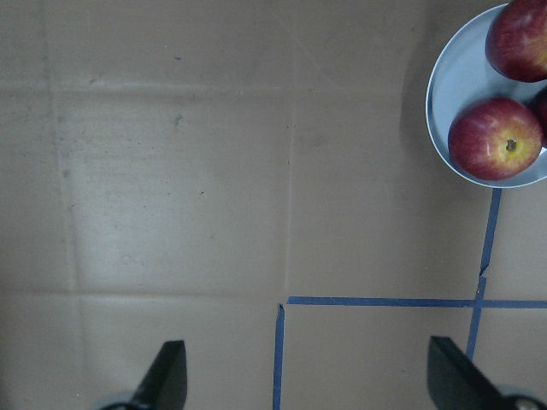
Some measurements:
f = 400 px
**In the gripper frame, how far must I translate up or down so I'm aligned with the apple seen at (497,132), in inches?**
4.1 in up

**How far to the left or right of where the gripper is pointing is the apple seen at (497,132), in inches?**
7.4 in right

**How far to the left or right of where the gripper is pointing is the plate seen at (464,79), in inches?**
7.1 in right

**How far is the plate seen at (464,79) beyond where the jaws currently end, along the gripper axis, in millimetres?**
around 265 mm

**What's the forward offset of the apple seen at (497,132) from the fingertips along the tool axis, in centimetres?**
around 21.2 cm

